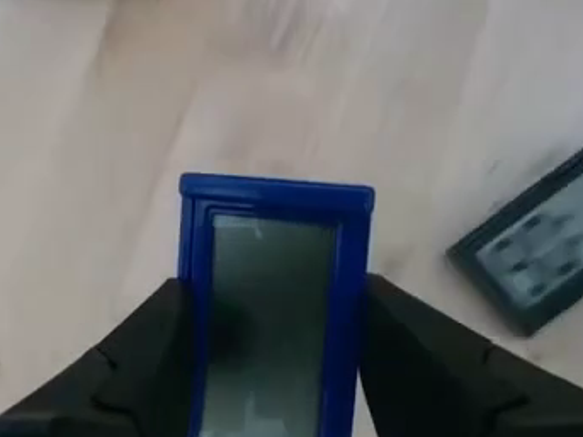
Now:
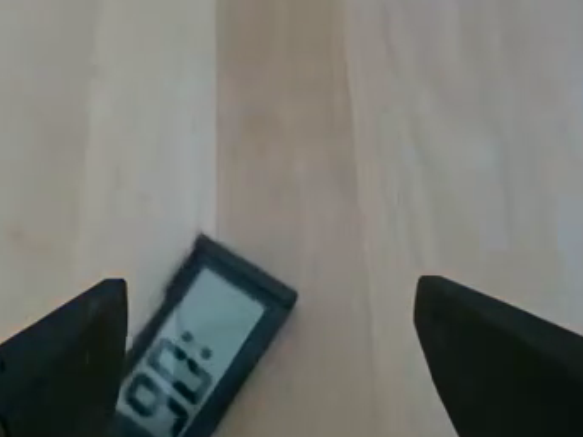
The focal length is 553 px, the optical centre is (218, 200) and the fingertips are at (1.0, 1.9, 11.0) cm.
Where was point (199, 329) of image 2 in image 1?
[579, 215]
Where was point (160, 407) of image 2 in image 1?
[523, 268]
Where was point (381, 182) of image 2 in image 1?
out of view
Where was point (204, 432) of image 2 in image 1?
[564, 302]
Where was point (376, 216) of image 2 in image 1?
out of view
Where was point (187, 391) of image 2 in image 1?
[553, 264]
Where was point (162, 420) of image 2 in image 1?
[519, 279]
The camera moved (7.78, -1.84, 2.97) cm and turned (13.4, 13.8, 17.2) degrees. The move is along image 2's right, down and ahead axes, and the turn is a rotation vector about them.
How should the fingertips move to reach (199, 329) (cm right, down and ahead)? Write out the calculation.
In image 1: (579, 215)
Lens distortion: small
Without the rotation = (579, 215) rotated by (-13.4, -13.8, -17.2) degrees = (424, 257)
Disparity in x = 424 − 199 = 225 px
Pixels from centre = 424 − 218 = 206 px
Depth = (focal length × move right − pixels from centre × move ahead) / disparity = (553 × 7.78 − 206 × 2.97) / 225 = (4302.34 − 611.82) / 225 = 3690.52 / 225 = 16.4 cm
Right of the camera = (x − centre x) × depth / focal length = (199 − 218) × 16.4 / 553 = -0.6 cm
Down from the camera = (y − centre y) × depth / focal length = (329 − 200) × 16.4 / 553 = 3.8 cm
Offset = (right, down, depth) − fingertips = (-0.6, 3.8, 16.4) − (1.0, 1.9, 11.0) = (-1.6, 1.9, 5.4) cm
Is that point where the fingertips would close? no
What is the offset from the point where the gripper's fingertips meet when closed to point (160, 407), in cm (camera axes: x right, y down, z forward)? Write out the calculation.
In image 1: (523, 268)
Lens distortion: small
Without the rotation = (523, 268) rotated by (-13.4, -13.8, -17.2) degrees = (400, 320)
Disparity in x = 400 − 160 = 240 px
Pixels from centre = 400 − 218 = 182 px
Depth = (focal length × move right − pixels from centre × move ahead) / disparity = (553 × 7.78 − 182 × 2.97) / 240 = (4302.34 − 540.54) / 240 = 3761.8 / 240 = 15.7 cm
Right of the camera = (x − centre x) × depth / focal length = (160 − 218) × 15.7 / 553 = -1.6 cm
Down from the camera = (y − centre y) × depth / focal length = (407 − 200) × 15.7 / 553 = 5.9 cm
Offset = (right, down, depth) − fingertips = (-1.6, 5.9, 15.7) − (1.0, 1.9, 11.0) = (-2.6, 4.0, 4.7) cm
Is that point where the fingertips would close? no
